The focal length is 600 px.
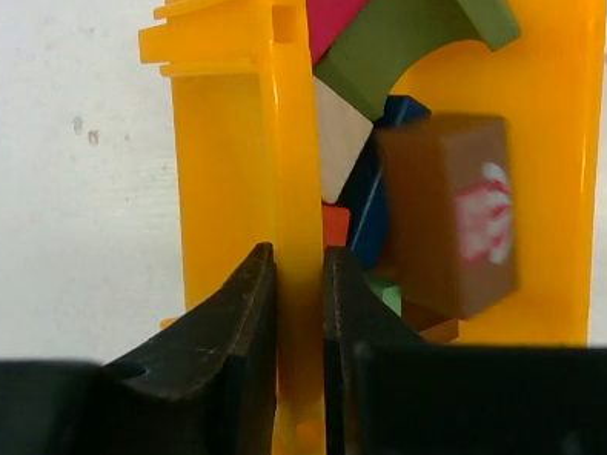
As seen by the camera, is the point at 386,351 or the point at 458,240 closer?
the point at 386,351

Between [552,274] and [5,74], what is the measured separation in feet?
0.96

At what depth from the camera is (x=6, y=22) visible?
324 millimetres

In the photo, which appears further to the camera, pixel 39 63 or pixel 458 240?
pixel 39 63

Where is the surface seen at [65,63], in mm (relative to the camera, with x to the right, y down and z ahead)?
(-127, -87, 319)

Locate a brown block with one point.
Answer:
(444, 214)

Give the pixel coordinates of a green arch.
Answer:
(421, 14)

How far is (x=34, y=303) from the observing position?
319 mm

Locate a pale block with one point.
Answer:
[341,137]

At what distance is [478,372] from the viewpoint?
34mm

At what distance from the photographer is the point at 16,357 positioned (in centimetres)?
32.0

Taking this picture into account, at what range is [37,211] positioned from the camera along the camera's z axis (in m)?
0.32

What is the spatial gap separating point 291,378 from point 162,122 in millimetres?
211

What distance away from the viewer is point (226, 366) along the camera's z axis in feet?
0.25

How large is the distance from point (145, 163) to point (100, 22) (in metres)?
0.08

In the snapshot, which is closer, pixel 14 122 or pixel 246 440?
pixel 246 440

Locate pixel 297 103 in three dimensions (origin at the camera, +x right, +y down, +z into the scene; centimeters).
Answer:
(-0.1, -2.5, 12.2)

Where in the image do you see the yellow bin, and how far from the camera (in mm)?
(232,45), 137 mm

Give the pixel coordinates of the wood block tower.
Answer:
[414,160]

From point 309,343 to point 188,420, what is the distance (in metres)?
0.08

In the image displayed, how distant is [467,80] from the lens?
9.46 inches

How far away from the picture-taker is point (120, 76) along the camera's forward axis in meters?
0.31
